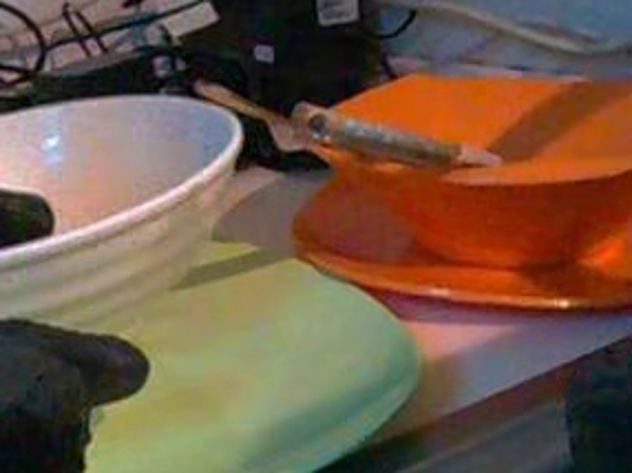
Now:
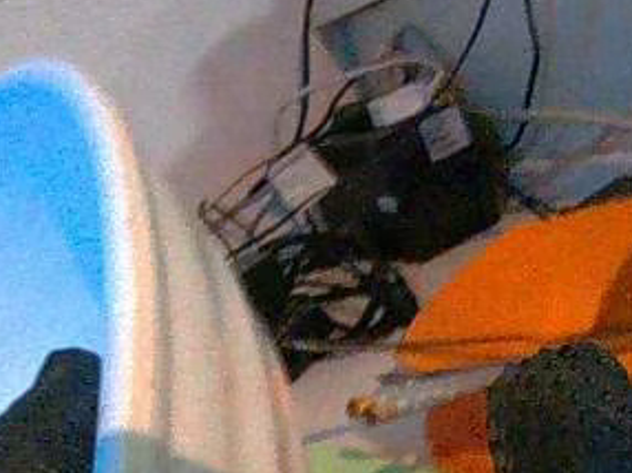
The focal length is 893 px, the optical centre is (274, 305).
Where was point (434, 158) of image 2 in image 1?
[321, 21]
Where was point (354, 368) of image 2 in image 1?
hidden
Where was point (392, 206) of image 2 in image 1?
[268, 56]
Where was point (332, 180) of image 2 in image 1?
[212, 16]
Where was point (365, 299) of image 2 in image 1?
hidden
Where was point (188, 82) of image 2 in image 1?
out of view
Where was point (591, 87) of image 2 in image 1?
out of view
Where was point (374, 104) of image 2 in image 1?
out of view
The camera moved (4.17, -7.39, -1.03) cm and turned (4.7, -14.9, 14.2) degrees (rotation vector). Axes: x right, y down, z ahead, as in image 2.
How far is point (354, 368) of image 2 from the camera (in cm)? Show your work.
Match in image 1: hidden, so can't triangulate
Depth by eye ≈ 57.6 cm
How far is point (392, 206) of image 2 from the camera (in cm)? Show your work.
Match in image 1: (268, 56)
Lens distortion: small
Corrected for the turn = (268, 56) rotated by (-4.7, 14.9, -14.2) degrees = (447, 108)
Disparity in y = 108 − 206 = -98 px
Pixels from centre = 108 − 305 = -197 px
Depth = (focal length × move down − pixels from centre × move ahead) ÷ disparity = (893 × (-7.39) − (-197) × (-1.03)) ÷ (-98) = (-6599.27 − 202.91) ÷ (-98) = -6802.18 ÷ (-98) = 69.4 cm
